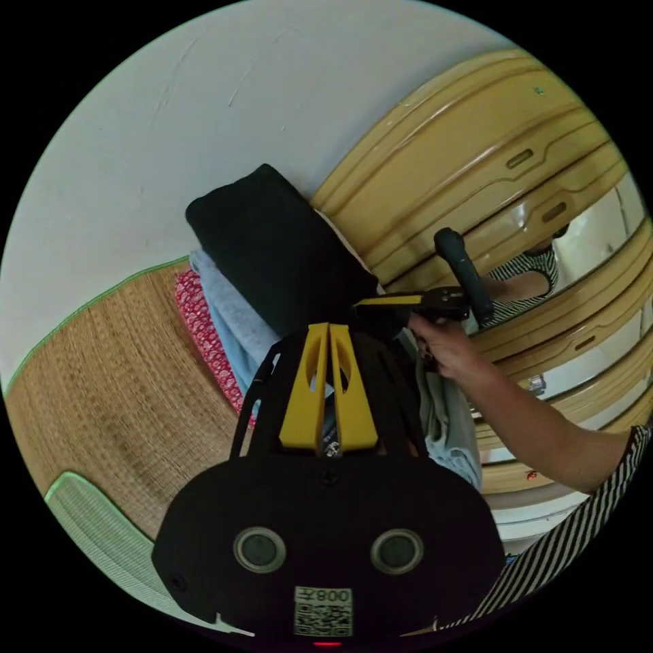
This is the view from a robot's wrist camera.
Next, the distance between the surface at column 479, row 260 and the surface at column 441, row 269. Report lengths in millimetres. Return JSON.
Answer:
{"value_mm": 62}
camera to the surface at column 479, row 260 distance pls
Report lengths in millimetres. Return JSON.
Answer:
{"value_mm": 219}
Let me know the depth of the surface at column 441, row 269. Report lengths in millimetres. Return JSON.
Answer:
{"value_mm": 256}
